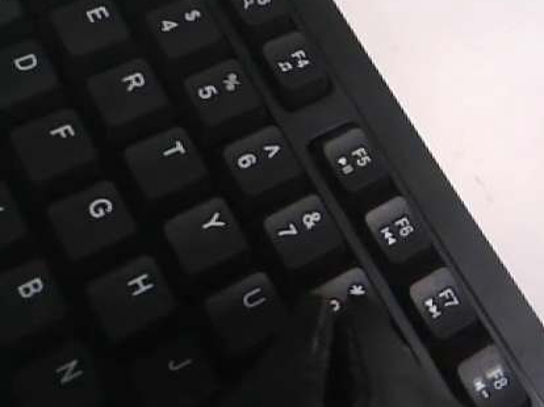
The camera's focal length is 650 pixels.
- How far off is the surface at [249, 71] from whoever took this picture?
A: 106 mm
B: 158 mm
- B
- What's nearer the camera in this picture, the surface at [41, 381] or the surface at [38, 58]?
A: the surface at [41, 381]
B: the surface at [38, 58]
- A
- Which is nearest the camera out of the surface at [359, 263] and the surface at [438, 21]?
A: the surface at [359, 263]
B: the surface at [438, 21]
- A
- Does the gap between the lens and the surface at [310, 173] exceed 200 mm?
A: No
B: Yes
- A
- Is distance camera to the surface at [189, 179] smaller than 200 mm?
A: Yes
B: No
- A
